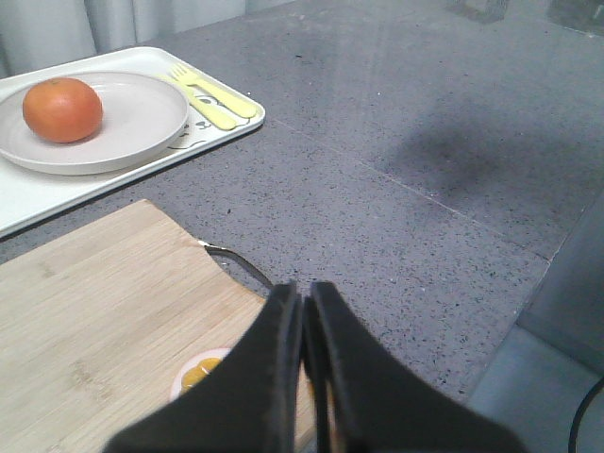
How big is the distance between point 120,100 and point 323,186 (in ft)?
0.926

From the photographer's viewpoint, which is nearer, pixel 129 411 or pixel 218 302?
pixel 129 411

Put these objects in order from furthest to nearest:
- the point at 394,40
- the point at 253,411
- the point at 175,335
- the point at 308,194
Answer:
1. the point at 394,40
2. the point at 308,194
3. the point at 175,335
4. the point at 253,411

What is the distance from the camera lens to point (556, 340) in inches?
46.94

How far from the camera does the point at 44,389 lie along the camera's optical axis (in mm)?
271

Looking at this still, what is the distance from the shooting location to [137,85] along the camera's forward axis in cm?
57.0

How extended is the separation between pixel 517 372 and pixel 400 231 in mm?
998

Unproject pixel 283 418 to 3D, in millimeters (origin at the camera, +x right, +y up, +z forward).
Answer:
(-3, -32, 70)

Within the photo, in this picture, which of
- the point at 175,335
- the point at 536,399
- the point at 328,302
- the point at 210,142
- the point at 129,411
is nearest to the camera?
the point at 328,302

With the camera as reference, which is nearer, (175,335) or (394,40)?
(175,335)

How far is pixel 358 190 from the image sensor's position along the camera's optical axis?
462mm

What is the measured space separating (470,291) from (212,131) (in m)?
0.318

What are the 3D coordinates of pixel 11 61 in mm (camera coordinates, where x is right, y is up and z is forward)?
(-394, 194, 631)

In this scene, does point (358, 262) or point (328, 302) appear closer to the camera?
point (328, 302)

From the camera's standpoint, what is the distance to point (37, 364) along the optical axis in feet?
0.927

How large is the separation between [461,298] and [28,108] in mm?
429

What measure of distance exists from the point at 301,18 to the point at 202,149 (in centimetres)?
47.5

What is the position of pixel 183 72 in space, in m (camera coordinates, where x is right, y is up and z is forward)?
(-0.160, 0.179, 0.623)

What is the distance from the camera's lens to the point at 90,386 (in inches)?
10.81

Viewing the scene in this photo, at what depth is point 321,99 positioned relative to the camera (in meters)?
0.610

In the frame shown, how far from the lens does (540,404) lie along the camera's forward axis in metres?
1.142

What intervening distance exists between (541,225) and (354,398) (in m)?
0.430

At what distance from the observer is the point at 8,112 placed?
1.623 ft
